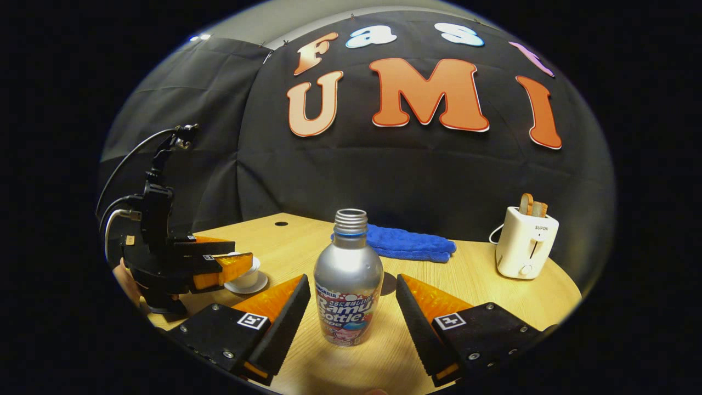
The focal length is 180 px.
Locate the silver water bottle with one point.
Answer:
(349, 274)

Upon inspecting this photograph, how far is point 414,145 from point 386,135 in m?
0.09

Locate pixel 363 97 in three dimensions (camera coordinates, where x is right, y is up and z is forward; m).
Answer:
(0.034, 0.377, 0.468)

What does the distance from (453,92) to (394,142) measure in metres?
0.25

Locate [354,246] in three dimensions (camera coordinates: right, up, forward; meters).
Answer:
(0.001, -0.037, 0.127)

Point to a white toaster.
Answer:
(525, 249)

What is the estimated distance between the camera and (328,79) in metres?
0.51

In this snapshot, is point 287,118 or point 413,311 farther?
point 287,118

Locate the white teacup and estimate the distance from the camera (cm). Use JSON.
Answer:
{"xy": [248, 278], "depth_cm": 22.8}

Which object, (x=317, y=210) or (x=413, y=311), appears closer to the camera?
(x=413, y=311)

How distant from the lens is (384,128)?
0.47 meters

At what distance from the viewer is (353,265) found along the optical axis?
12.0cm

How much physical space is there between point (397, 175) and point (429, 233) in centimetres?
22.6

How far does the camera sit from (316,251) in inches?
16.28

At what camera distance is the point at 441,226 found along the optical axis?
0.47m

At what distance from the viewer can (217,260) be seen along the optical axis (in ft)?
0.55

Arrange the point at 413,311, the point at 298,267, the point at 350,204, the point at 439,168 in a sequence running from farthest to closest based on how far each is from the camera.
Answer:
the point at 350,204
the point at 439,168
the point at 298,267
the point at 413,311

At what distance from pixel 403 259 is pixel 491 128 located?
1.511 feet

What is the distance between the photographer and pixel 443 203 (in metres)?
0.45

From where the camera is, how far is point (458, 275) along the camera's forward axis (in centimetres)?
30.1
